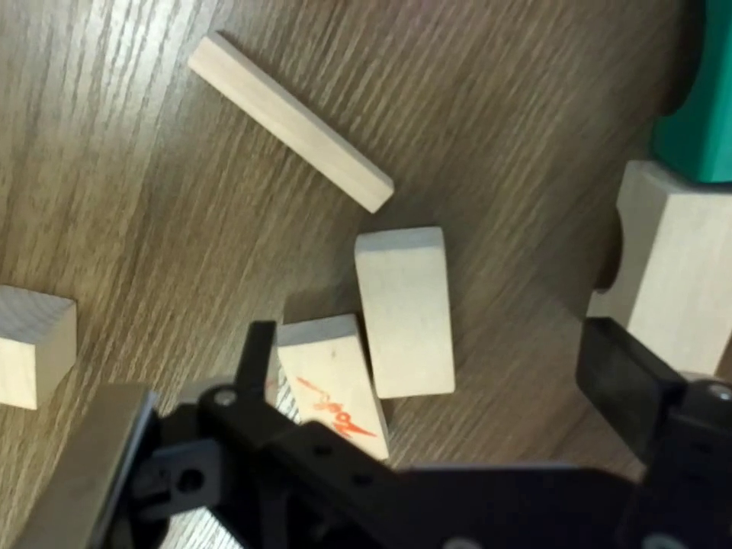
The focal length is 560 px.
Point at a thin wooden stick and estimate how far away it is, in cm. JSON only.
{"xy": [293, 123], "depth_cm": 16.0}
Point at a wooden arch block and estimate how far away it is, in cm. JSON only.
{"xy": [701, 259], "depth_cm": 15.1}
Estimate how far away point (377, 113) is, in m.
0.17
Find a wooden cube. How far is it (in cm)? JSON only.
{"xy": [16, 346], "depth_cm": 18.5}
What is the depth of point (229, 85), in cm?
15.6
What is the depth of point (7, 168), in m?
0.19
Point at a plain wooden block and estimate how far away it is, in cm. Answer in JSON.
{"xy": [405, 313], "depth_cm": 18.1}
